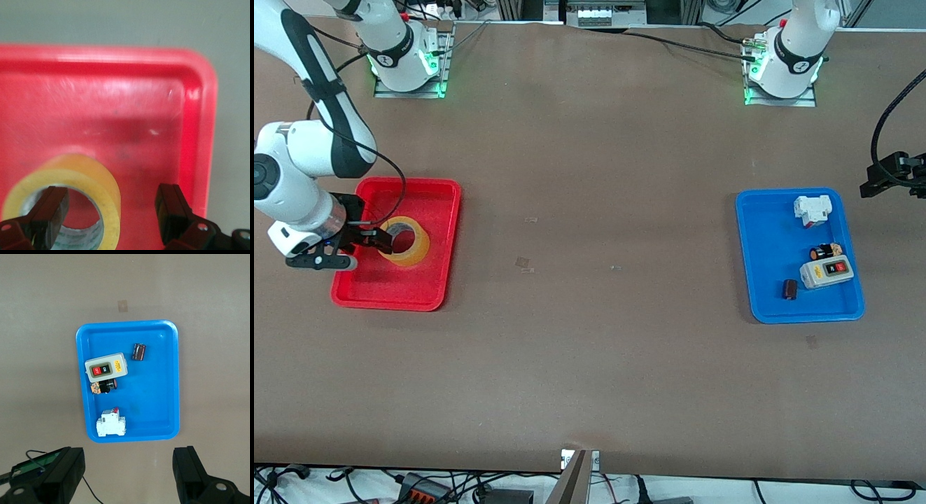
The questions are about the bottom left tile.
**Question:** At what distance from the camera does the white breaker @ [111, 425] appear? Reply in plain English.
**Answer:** The estimated depth of the white breaker @ [111, 425] from the camera is 0.559 m.

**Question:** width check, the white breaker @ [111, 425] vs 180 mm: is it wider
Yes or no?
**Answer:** No

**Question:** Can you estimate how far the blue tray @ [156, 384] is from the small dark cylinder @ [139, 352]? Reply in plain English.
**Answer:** The real-world distance between the small dark cylinder @ [139, 352] and the blue tray @ [156, 384] is approximately 0.105 m.

